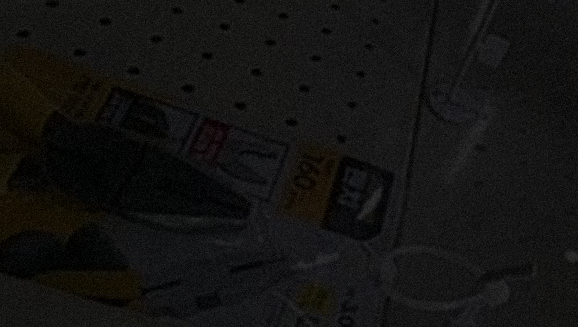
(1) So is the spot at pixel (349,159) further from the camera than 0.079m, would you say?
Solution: Yes
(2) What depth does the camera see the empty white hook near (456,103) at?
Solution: 0.336m
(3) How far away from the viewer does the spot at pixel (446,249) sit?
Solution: 0.270m
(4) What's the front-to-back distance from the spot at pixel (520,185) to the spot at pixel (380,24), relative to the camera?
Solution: 0.072m
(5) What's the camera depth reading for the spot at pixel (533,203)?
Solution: 0.298m
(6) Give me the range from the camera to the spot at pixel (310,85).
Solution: 0.327m
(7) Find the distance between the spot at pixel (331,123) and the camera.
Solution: 0.311m
